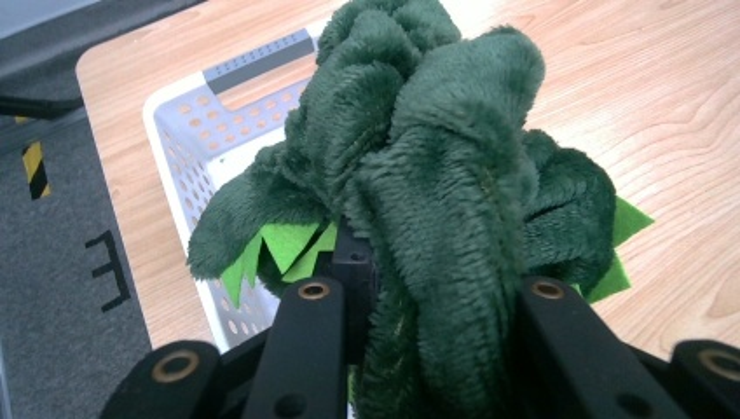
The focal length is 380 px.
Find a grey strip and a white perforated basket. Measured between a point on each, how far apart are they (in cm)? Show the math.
Grey strip: at (292, 48), depth ~ 26.7 cm
White perforated basket: at (206, 138), depth ~ 29.6 cm
Offset in the image plane ~ 9.4 cm
Depth offset = 29.6 - 26.7 = 2.9 cm
Total distance = sqrt(offset in the image plane**2 + depth offset**2) = sqrt(9.4**2 + 2.9**2) = 9.8 cm
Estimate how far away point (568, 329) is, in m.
0.06
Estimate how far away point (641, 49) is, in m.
0.34
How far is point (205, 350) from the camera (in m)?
0.06
